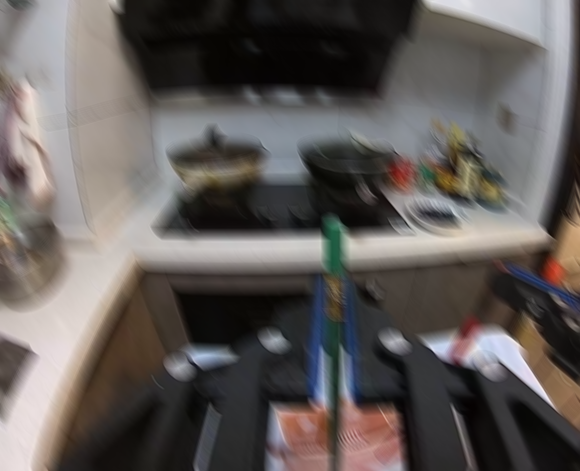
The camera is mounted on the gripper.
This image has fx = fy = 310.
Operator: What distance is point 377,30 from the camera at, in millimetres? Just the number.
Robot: 714
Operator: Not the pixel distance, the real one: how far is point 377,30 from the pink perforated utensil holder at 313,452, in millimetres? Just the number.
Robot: 956
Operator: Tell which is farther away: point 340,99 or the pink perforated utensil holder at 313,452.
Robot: point 340,99
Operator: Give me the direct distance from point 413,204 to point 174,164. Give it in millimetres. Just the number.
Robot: 778
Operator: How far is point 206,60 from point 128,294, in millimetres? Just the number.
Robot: 784
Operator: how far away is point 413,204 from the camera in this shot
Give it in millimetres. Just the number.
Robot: 960
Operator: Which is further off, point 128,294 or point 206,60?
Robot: point 206,60
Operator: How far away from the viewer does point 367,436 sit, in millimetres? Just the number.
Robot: 374
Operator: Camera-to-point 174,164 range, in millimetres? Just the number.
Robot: 883
